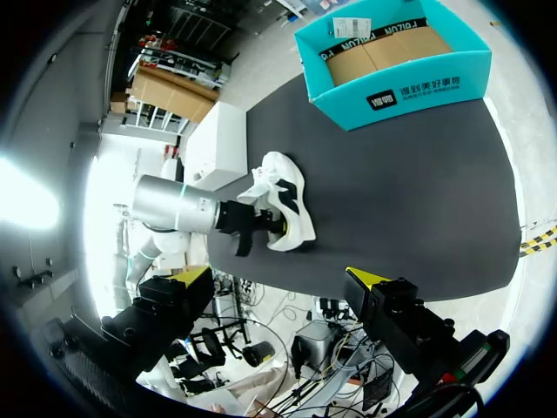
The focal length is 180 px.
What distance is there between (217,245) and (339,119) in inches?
29.64

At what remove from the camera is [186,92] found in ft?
8.707

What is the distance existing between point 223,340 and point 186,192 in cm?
284.4

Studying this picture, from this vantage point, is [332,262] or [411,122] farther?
[332,262]

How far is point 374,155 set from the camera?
365mm

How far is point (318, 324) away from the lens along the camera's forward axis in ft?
3.511

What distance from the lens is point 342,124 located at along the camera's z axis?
1.248 ft

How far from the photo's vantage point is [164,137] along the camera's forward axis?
435.0cm

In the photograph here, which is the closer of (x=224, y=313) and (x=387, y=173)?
(x=387, y=173)

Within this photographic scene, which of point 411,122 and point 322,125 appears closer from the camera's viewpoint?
point 411,122

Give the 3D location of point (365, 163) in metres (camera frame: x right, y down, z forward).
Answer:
(0.195, -0.096, 0.380)

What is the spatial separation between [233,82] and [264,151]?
291.2 cm

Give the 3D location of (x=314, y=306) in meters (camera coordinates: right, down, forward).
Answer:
(0.249, 0.729, 1.168)

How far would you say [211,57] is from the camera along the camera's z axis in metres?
2.641

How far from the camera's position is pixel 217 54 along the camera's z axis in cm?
278.1

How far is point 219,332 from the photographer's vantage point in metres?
2.194

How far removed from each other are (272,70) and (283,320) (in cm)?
285.7

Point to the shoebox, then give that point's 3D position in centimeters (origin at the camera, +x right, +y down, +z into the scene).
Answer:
(410, 86), at (23.5, -21.4, 21.6)
